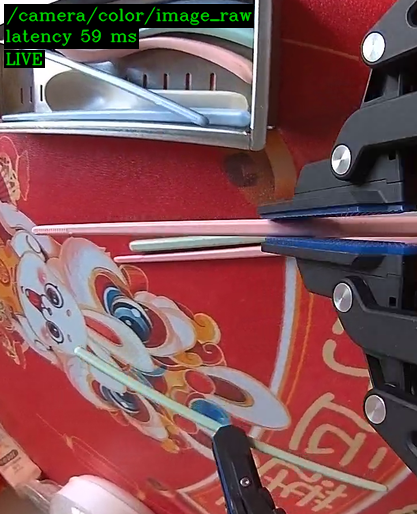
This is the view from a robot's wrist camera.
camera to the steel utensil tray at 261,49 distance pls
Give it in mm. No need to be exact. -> 129
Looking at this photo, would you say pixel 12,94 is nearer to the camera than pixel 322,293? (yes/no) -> no
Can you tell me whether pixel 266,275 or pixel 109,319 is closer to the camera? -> pixel 266,275
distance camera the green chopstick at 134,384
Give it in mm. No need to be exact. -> 323
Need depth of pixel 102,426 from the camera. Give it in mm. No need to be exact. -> 396
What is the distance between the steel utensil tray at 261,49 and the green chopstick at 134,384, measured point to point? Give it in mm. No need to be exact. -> 300
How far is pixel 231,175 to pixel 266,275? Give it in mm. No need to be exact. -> 63
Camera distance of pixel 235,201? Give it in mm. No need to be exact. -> 206
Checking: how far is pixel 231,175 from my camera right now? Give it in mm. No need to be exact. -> 202
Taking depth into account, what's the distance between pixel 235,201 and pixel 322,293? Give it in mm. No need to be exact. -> 122
